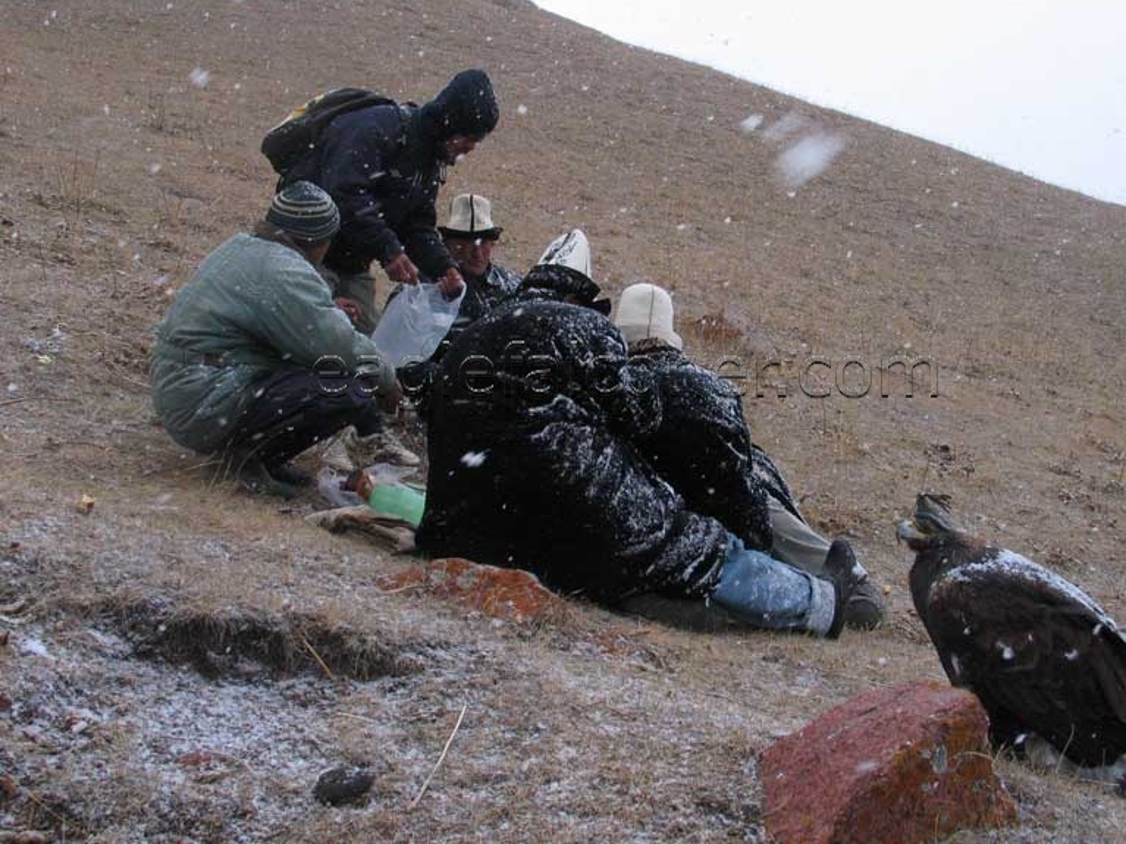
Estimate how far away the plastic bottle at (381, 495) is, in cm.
453.9
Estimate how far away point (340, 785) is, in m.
2.36
